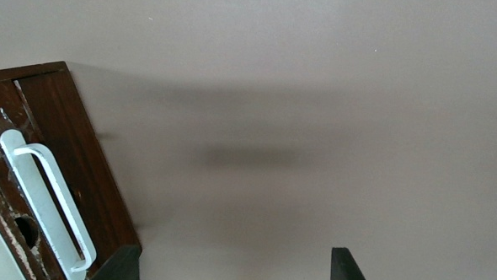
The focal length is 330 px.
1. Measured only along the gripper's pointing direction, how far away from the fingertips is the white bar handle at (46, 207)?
21.0cm more.
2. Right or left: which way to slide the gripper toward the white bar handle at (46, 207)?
Hmm, left.
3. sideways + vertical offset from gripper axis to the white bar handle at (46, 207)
Go 23.4cm to the left and 7.2cm down.
